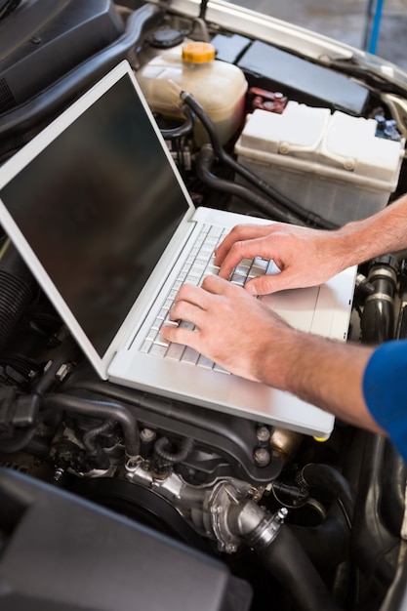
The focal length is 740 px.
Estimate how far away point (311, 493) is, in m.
1.05
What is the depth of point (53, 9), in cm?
121.9
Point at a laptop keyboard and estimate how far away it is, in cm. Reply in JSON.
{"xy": [196, 277], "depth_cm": 106.2}
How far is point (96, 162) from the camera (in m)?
0.94
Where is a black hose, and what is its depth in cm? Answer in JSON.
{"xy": [247, 173], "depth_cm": 127.2}
